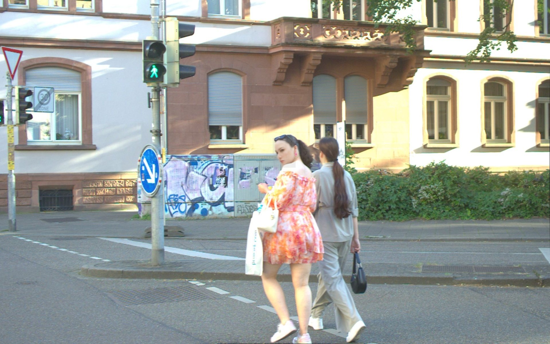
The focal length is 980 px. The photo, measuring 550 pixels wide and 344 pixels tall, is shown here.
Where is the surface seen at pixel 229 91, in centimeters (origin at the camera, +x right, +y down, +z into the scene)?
(-135, -235, 2997)

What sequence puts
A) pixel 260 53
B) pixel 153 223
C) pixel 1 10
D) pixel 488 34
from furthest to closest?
pixel 488 34, pixel 260 53, pixel 1 10, pixel 153 223

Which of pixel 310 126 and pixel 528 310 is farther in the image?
pixel 310 126

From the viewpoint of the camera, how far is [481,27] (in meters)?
33.9

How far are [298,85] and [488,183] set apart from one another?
6.61 m

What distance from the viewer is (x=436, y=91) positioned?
33.7 meters

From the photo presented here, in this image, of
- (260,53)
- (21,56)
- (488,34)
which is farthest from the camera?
(488,34)

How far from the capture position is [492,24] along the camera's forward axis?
3404 cm

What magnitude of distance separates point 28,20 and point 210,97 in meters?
5.74

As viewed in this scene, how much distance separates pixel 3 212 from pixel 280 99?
9.03m

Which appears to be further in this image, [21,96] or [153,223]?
[153,223]

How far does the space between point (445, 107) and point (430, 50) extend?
2842 millimetres

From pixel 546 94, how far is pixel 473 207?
1280 centimetres

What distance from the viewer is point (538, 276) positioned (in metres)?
11.7

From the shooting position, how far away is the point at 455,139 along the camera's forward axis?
33.7m

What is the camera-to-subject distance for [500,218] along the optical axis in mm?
23337

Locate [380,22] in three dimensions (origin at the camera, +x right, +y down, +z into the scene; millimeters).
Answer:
(3370, -4551, 30801)

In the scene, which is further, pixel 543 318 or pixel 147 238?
pixel 147 238

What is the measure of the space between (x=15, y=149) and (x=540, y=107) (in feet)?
60.3

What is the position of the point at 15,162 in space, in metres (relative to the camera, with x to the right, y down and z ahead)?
(-7.15, -0.16, 27.27)

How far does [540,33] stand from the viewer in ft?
114

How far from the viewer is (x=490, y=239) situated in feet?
64.3

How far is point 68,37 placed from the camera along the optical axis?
2787 cm
